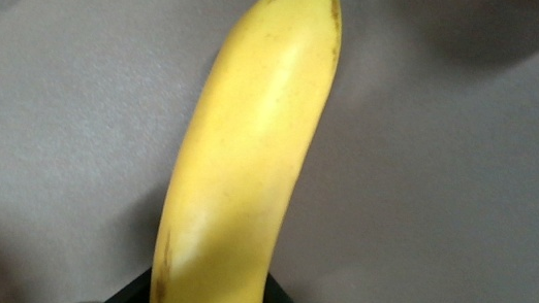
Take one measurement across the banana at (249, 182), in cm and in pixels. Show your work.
Actual size ≈ 3.6 cm
Edge pixels: (175, 165), (292, 192)
Size in the image = √((292 - 175)² + (192 - 165)²) = 120 px
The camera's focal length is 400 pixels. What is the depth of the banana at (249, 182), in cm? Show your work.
Distance = focal length · actual size / size in the image = 400 · 3.6 / 120 = 12.0 cm
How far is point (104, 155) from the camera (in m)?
0.160
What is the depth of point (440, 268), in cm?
16.1
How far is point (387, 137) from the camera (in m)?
0.151
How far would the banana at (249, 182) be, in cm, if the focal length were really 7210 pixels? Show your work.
Distance = focal length · actual size / size in the image = 7210 · 3.6 / 120 = 216.3 cm
